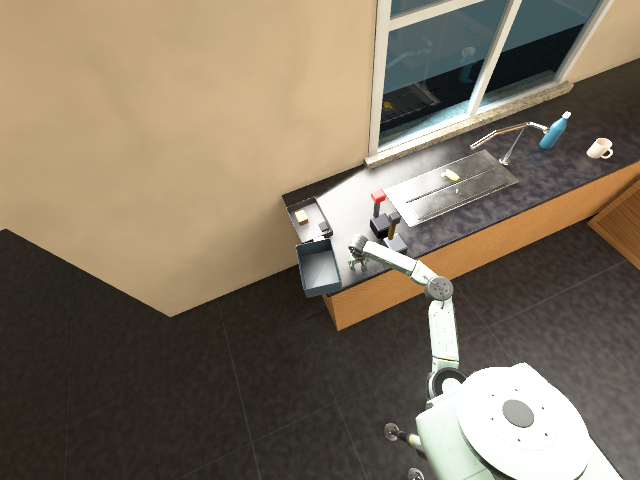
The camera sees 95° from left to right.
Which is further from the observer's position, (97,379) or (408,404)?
(97,379)

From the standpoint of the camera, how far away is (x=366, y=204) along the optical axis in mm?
1682

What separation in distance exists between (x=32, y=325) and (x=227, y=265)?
1868mm

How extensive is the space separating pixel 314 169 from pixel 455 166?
82.6cm

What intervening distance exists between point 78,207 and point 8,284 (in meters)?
2.346

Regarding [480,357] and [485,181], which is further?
[480,357]

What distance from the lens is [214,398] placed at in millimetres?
2064

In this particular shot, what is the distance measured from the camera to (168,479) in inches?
72.90

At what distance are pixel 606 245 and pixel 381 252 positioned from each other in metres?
2.354

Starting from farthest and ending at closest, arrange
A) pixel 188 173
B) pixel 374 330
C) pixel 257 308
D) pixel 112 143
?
pixel 257 308 → pixel 374 330 → pixel 188 173 → pixel 112 143

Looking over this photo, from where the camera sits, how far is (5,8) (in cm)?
78.5

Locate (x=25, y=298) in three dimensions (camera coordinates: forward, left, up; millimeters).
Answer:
(2628, 2629, -522)

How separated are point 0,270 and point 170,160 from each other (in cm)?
289.0

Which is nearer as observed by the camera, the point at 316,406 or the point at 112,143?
the point at 112,143

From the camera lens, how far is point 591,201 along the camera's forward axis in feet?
7.010

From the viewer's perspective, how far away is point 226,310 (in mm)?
2388

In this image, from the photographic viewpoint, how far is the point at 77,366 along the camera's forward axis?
7.452 ft

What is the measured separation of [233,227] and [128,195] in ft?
1.965

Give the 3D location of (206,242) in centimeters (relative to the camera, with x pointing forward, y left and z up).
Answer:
(185.0, 71.4, -1.6)

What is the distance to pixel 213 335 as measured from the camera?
2293 millimetres

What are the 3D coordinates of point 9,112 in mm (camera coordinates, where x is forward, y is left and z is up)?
(960, 1013, 416)

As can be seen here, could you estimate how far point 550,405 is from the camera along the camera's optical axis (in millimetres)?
646

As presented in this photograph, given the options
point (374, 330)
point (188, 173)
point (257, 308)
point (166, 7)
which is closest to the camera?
point (166, 7)
